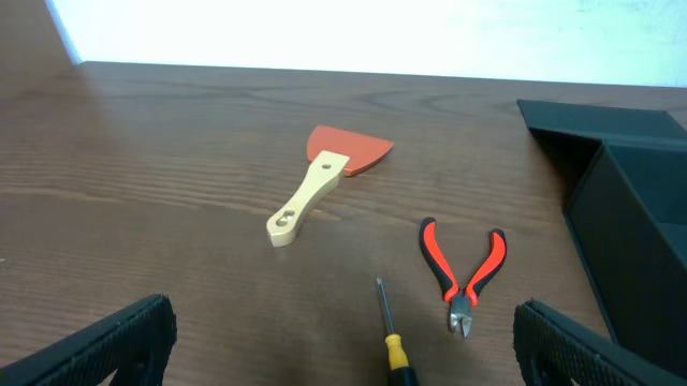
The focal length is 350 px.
- Would a robot that believes the pliers at column 464, row 299 is further left than the orange scraper at column 345, row 151 in this view be mistaken?
= yes
- Which way should a wrist camera swing, left or right, to re-center its view from the pliers at column 464, row 299 to the orange scraper at column 345, row 151?
= left
- Starting a slow downward pan at the top of the picture, which would a viewer see before the other: the screwdriver at column 397, row 358 or the orange scraper at column 345, row 151?
= the orange scraper
